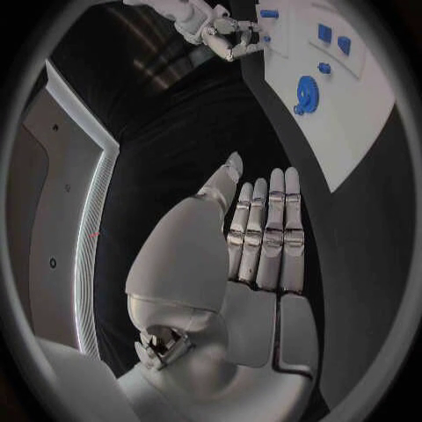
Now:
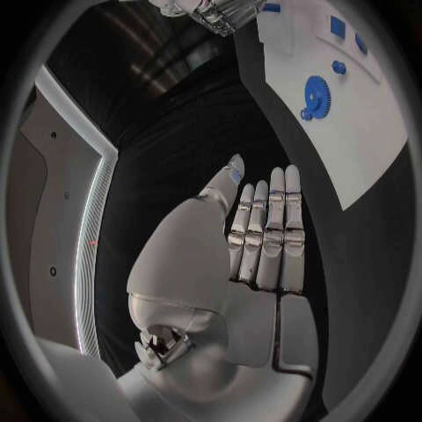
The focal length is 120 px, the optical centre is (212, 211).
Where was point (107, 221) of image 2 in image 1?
[108, 215]
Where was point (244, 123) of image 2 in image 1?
[245, 120]
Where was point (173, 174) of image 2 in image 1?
[174, 168]
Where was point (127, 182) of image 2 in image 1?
[128, 176]
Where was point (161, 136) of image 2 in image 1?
[162, 131]
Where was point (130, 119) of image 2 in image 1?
[132, 114]
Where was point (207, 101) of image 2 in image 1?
[208, 98]
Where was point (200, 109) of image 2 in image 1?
[202, 106]
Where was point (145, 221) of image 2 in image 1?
[146, 214]
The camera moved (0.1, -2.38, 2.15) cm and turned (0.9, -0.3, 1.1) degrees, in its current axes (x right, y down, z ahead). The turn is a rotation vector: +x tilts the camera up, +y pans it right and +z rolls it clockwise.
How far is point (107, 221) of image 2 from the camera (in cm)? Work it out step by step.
Match in image 1: (108, 215)
Lens distortion: too large to triangulate
Depth: about 115.0 cm
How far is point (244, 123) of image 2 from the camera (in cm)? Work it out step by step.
Match in image 1: (245, 120)
Lens distortion: too large to triangulate
Depth: about 87.4 cm
